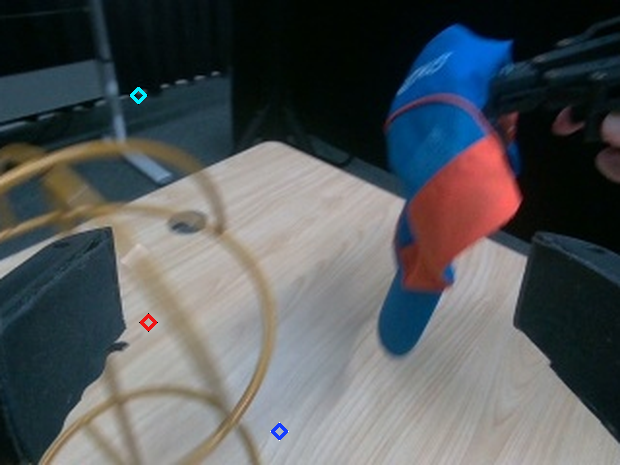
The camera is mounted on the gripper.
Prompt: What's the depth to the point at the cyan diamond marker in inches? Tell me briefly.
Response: Depth: 87.9 inches.

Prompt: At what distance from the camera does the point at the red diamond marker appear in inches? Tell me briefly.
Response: 15.5 inches from the camera.

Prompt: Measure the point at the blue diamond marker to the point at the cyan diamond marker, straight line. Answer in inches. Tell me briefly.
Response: Somewhere around 90.4 inches.

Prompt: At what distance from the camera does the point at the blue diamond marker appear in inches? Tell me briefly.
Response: I'd estimate 12.9 inches.

